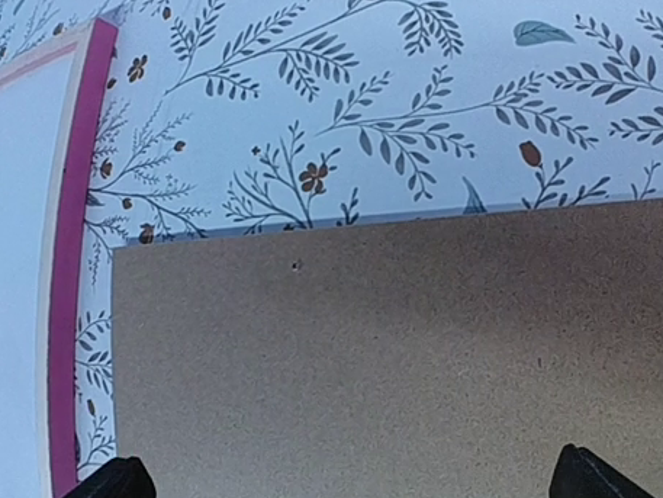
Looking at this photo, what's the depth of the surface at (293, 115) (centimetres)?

20.5

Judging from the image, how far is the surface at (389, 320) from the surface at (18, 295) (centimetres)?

26.2

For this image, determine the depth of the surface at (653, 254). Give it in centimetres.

13.6

